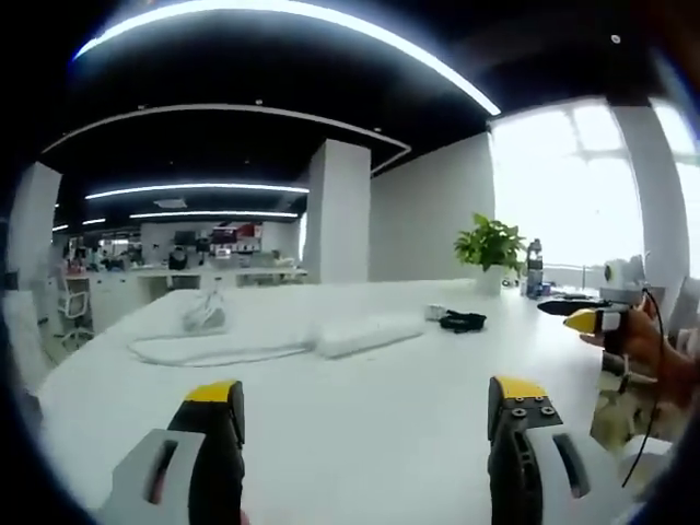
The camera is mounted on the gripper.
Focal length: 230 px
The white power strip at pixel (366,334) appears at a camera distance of 33 cm.
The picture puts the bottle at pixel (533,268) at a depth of 76 cm.
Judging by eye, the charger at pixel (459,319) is 43 cm from the camera.
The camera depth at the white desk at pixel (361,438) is 14 cm.
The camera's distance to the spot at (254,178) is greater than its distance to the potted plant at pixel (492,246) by 317 cm.
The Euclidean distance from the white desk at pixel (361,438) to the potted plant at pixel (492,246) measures 99 cm.
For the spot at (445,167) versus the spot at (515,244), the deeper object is the spot at (445,167).
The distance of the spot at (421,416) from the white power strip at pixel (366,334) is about 18 cm.
